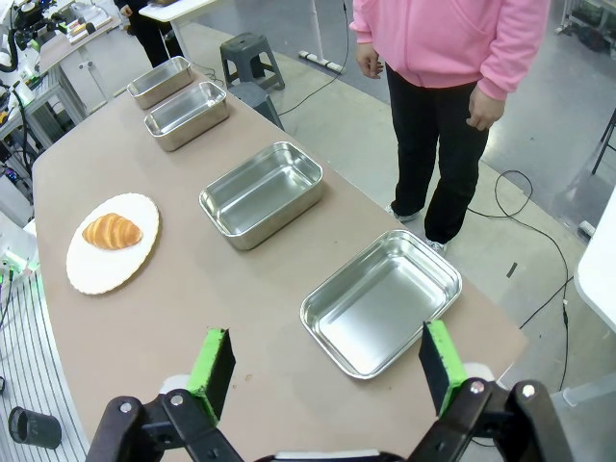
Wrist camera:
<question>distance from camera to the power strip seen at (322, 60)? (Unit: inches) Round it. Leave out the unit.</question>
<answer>96</answer>
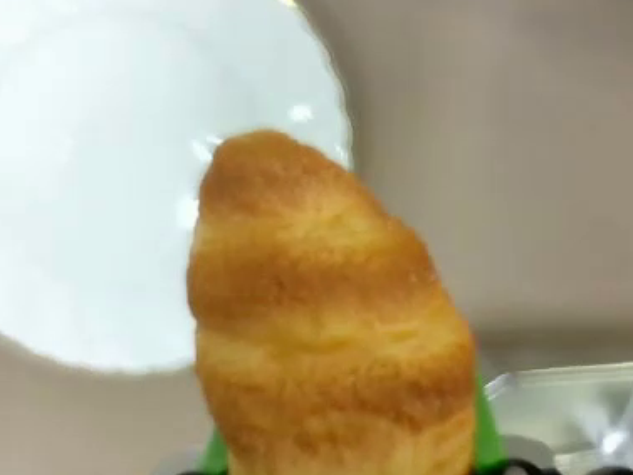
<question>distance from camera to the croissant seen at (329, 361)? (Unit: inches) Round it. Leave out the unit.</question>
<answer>4</answer>
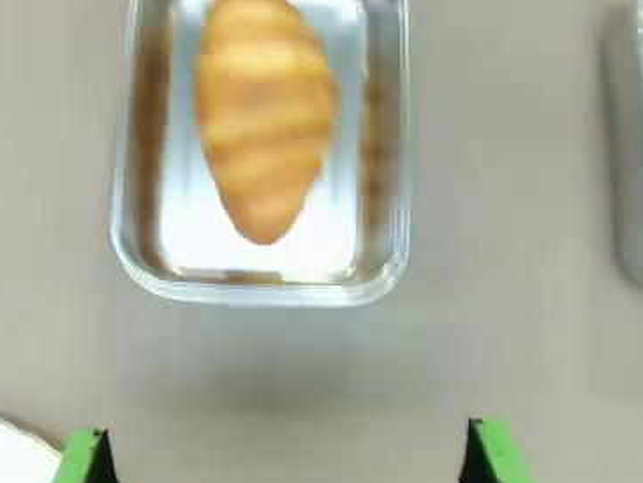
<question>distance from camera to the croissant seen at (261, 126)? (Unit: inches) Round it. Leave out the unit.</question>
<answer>11</answer>
